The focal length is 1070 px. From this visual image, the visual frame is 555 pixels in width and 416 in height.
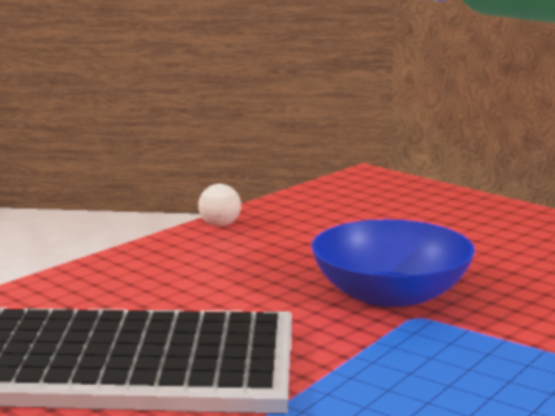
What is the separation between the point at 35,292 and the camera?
85.9 centimetres

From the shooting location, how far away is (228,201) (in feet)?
3.231

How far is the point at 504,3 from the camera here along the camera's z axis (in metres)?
0.311

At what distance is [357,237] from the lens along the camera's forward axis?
894mm

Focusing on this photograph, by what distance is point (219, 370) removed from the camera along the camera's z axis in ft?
2.293
